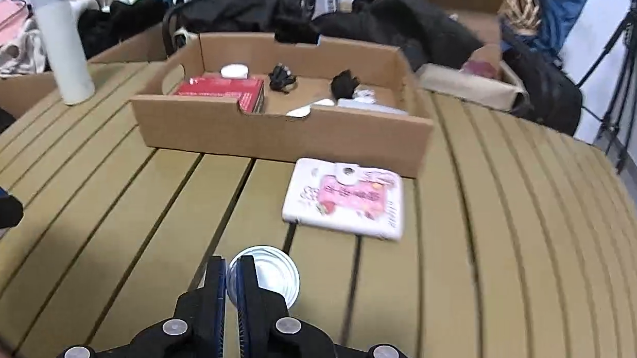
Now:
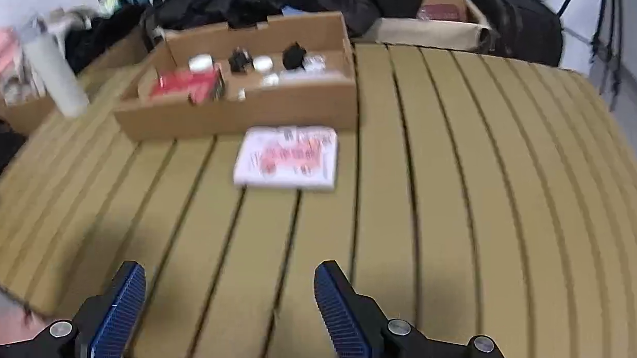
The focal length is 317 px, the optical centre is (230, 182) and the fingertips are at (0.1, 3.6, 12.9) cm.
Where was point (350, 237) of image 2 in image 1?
[416, 298]
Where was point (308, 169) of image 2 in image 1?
[373, 215]
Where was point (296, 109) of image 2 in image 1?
[359, 143]
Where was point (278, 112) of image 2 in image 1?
[336, 143]
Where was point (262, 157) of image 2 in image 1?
[318, 191]
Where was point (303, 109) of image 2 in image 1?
[368, 144]
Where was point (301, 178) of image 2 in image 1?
[365, 224]
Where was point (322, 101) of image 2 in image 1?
[393, 139]
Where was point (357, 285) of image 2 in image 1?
out of view
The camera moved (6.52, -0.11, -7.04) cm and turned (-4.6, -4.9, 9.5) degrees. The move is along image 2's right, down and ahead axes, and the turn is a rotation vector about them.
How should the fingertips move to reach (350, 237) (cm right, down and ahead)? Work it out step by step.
Same point in image 1: (416, 298)
Lens distortion: too large to triangulate
Estimated depth ~ 26.2 cm
Right of the camera ~ 10.5 cm
Down from the camera ~ 4.9 cm
From the fingertips = (right, down, depth) - fingertips = (10.5, 4.9, 26.2) - (0.1, 3.6, 12.9) = (10.4, 1.3, 13.3) cm
Is that point where the fingertips would close? no
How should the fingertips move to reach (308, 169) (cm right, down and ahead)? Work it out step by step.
Same point in image 1: (373, 215)
Lens distortion: too large to triangulate
Estimated depth ~ 30.5 cm
Right of the camera = (x - centre x) * depth / focal length = (308 - 230) * 30.5 / 317 = 7.5 cm
Down from the camera = (y - centre y) * depth / focal length = (169 - 182) * 30.5 / 317 = -1.3 cm
From the fingertips = (right, down, depth) - fingertips = (7.5, -1.3, 30.5) - (0.1, 3.6, 12.9) = (7.4, -4.9, 17.6) cm
Is that point where the fingertips would close? no
